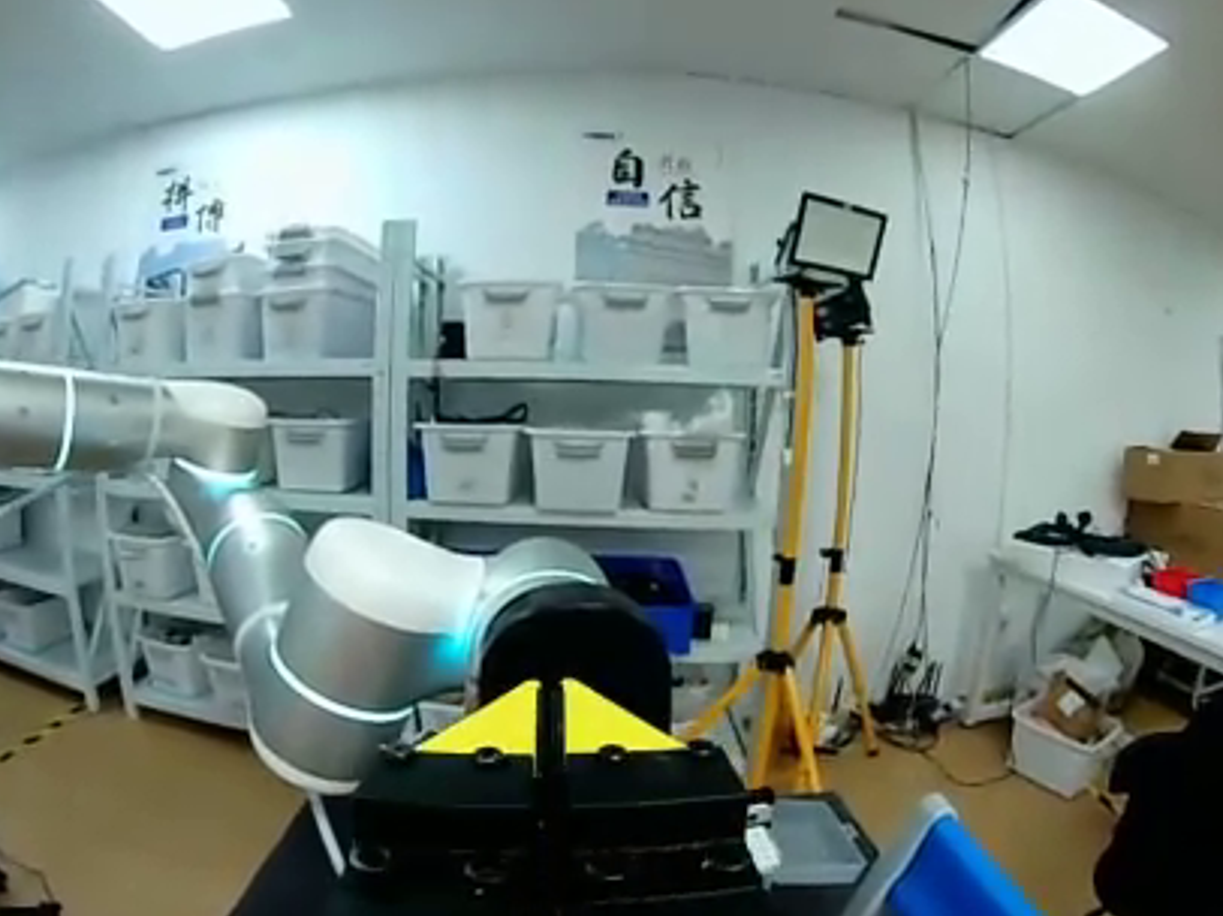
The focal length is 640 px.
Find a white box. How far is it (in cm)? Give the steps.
Position in the image: (579, 468)
Edges: (534, 470), (625, 470)
Size in the image = 625 - 534 = 91 px
Physical size ≈ 24.8 cm
Depth = focal length · physical size / size in the image = 640 · 24.8 / 91 = 174.4 cm
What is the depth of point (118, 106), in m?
2.125
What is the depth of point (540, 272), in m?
2.307
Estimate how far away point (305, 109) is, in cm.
231.4
